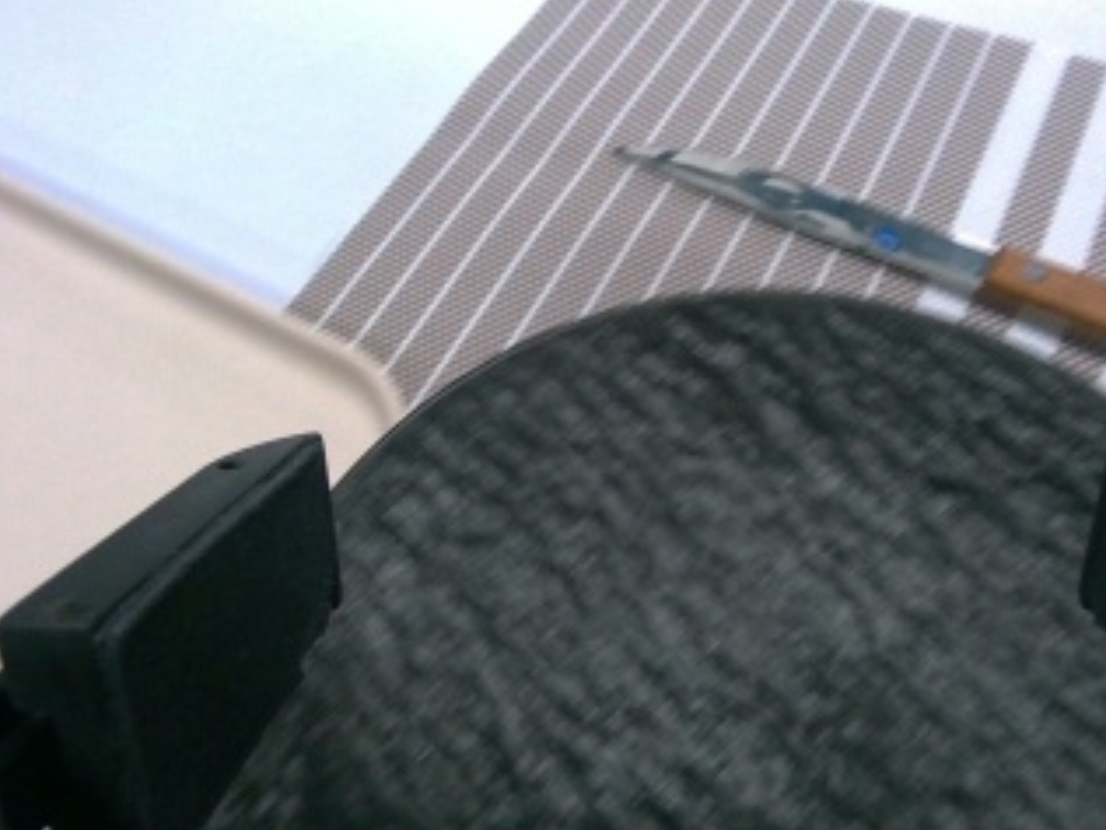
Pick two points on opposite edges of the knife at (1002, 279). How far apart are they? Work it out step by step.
True size ~ 1.4 cm
Edge pixels: (994, 304), (1014, 248)
Size in the image = sqrt((1014 - 994)**2 + (304 - 248)**2) = 59 px
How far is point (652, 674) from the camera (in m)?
0.144
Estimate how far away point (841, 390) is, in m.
0.162
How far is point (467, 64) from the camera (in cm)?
24.6
